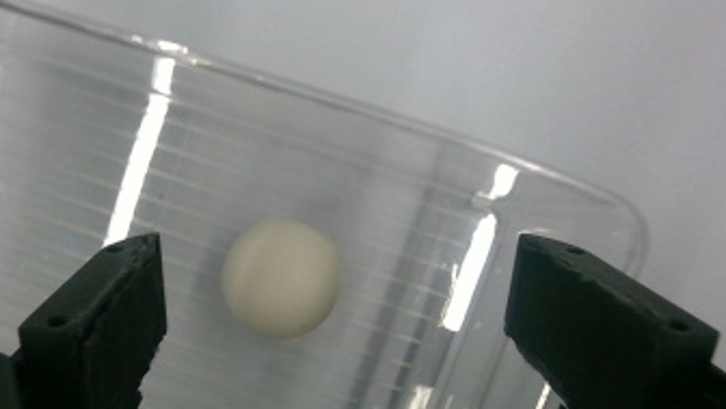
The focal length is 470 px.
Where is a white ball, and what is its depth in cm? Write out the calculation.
Position in the image: (281, 269)
Edges: (280, 221), (280, 338)
Apparent span = 338 − 221 = 117 px
Physical span ≈ 4.2 cm
Depth = focal length × physical span ÷ apparent span = 470 × 4.2 ÷ 117 = 16.9 cm
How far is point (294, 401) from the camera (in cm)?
20.3
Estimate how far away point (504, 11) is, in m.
0.177
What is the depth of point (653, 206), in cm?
18.6
